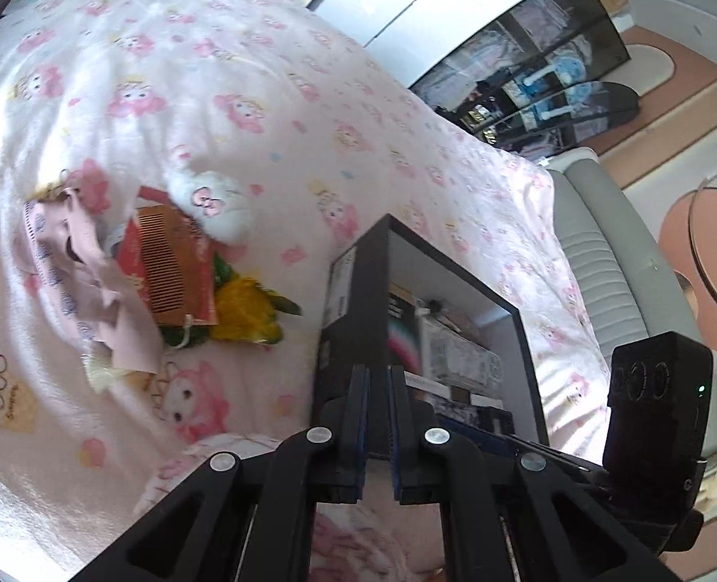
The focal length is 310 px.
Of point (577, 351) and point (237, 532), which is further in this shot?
point (577, 351)

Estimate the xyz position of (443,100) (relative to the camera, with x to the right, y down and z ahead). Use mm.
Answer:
(531, -1239, 1713)

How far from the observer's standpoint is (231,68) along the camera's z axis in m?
0.401

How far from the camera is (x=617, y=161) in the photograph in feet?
3.695

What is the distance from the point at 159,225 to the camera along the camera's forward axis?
240 mm

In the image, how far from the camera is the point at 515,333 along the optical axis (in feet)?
1.525

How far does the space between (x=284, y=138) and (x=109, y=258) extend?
0.309m

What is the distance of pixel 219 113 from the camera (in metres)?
0.349

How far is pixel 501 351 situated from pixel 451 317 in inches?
4.65

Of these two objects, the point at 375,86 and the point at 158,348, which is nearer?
the point at 158,348

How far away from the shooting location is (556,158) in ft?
4.142

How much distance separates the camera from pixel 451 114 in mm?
1793

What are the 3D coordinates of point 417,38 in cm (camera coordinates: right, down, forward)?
(32.0, -147.5, 136.7)

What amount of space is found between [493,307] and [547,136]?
209.2 centimetres

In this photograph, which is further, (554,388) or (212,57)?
(554,388)

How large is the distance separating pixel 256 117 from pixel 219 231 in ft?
0.779

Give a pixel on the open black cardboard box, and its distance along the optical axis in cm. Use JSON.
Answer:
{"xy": [356, 289], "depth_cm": 32.1}

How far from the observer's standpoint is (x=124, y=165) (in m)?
0.234
